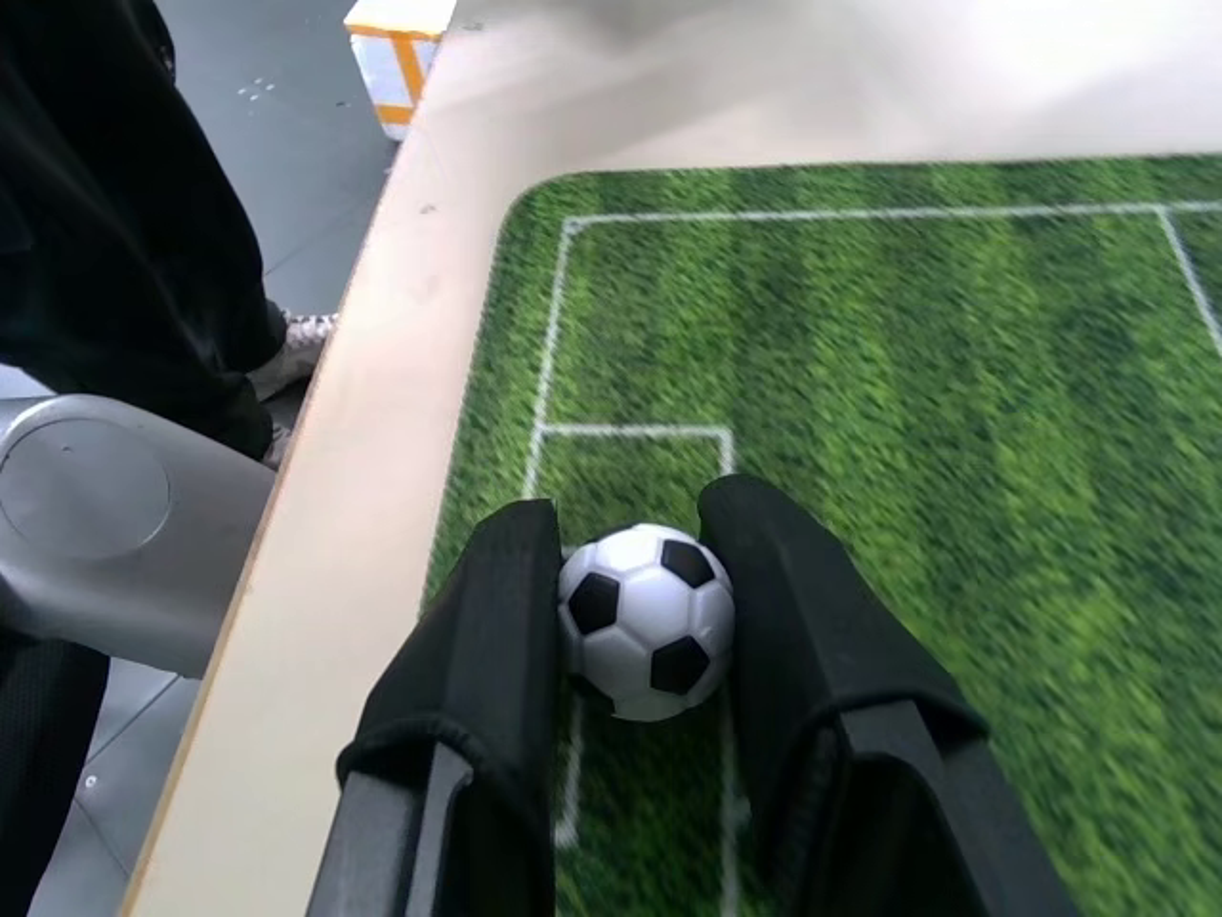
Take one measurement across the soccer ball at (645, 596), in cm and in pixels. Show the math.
Physical size ~ 2.1 cm
Endpoints: (636, 526), (661, 719)
Apparent size = sqrt((661 - 636)**2 + (719 - 526)**2) = 195 px
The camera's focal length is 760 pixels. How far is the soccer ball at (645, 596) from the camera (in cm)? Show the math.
Distance = focal length * physical size / apparent size = 760 * 2.1 / 195 = 8.2 cm
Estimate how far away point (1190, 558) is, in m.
0.099
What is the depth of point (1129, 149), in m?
0.141
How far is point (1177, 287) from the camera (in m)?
0.121
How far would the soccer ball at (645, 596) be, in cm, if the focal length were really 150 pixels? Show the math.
Distance = focal length * physical size / apparent size = 150 * 2.1 / 195 = 1.6 cm
